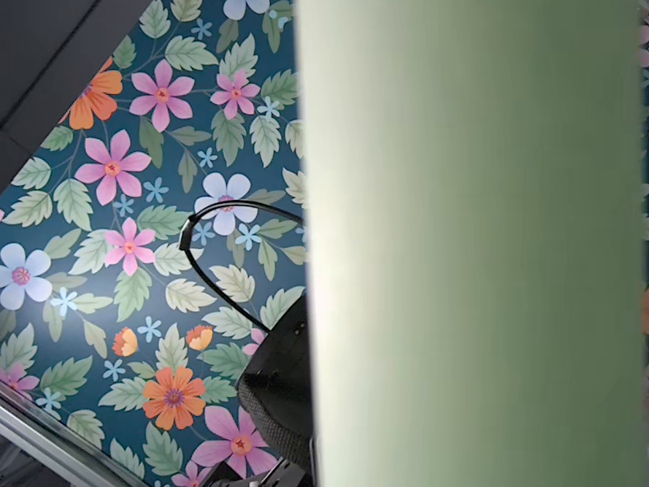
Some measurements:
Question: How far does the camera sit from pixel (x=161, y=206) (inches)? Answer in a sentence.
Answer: The camera sees pixel (x=161, y=206) at a depth of 33.2 inches.

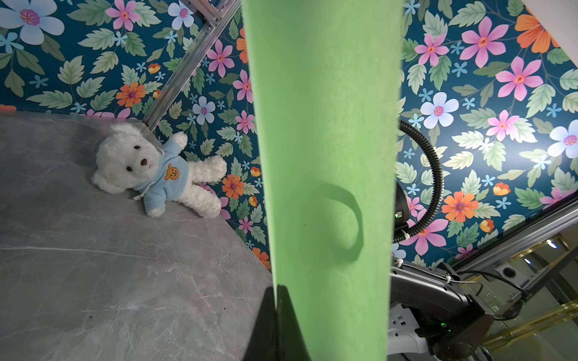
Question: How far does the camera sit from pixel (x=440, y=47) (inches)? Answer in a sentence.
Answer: The camera sees pixel (x=440, y=47) at a depth of 20.3 inches.

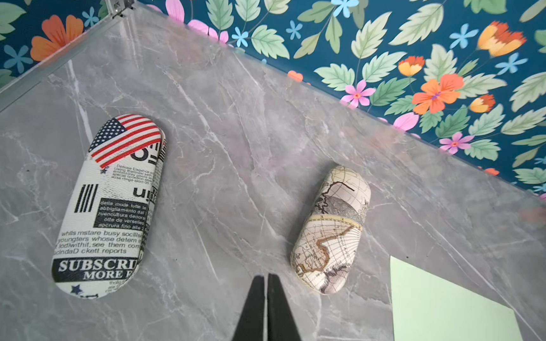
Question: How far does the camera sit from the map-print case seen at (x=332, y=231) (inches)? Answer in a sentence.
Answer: The camera sees the map-print case seen at (x=332, y=231) at a depth of 9.4 inches.

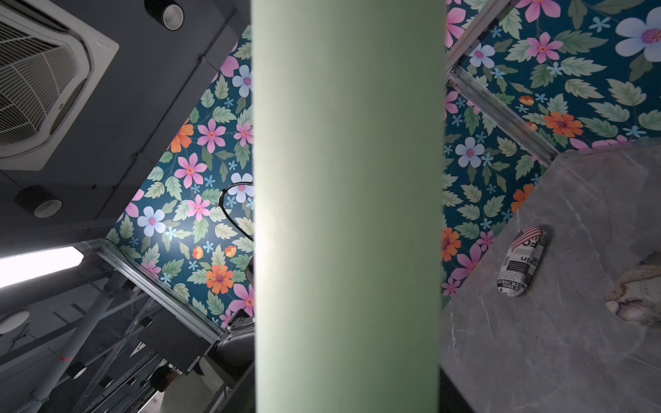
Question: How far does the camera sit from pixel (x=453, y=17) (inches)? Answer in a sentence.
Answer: The camera sees pixel (x=453, y=17) at a depth of 22.7 inches.

